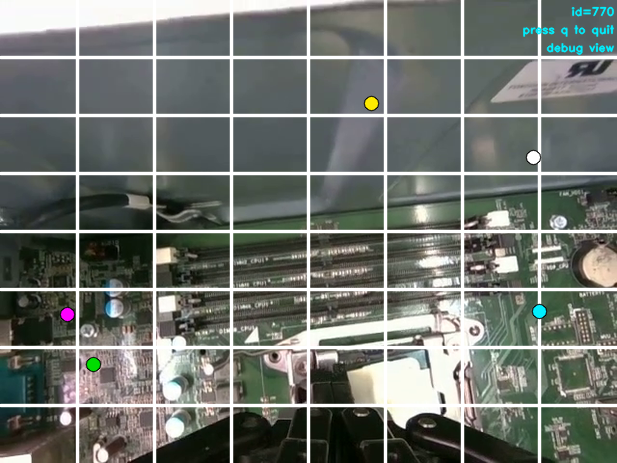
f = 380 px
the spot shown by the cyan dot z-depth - 0.183 m
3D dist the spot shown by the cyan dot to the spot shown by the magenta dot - 0.221 m
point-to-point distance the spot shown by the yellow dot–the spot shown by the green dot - 0.164 m
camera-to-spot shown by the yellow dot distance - 0.084 m
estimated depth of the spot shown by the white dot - 0.137 m
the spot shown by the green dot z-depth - 0.170 m
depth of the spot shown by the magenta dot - 0.173 m
